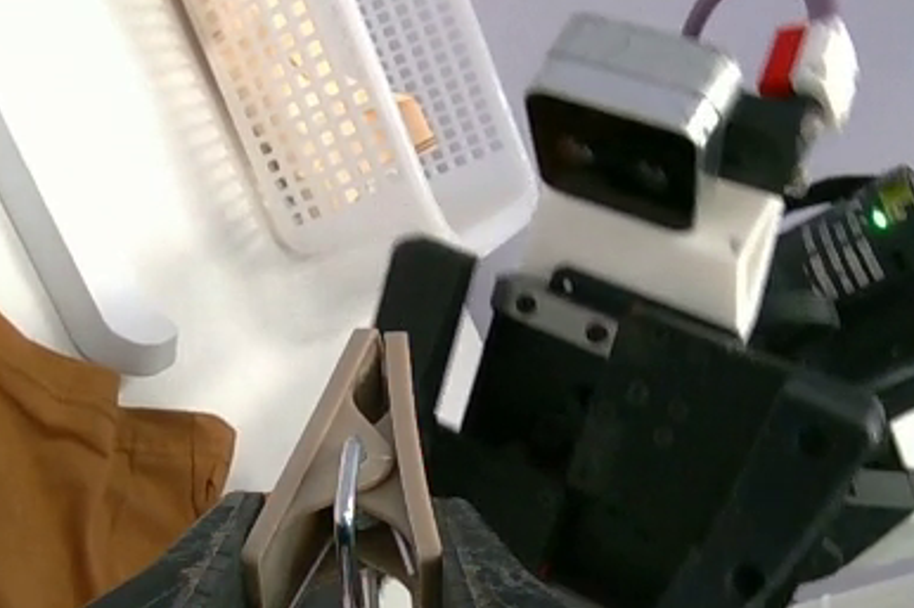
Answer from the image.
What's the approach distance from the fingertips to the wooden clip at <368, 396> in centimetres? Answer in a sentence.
Along where the gripper points, the separation between its tips and the wooden clip at <368, 396> is 1.6 cm.
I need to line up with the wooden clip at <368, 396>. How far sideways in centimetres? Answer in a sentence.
Laterally, the wooden clip at <368, 396> lies away from the gripper tips by 0.3 cm to the right.
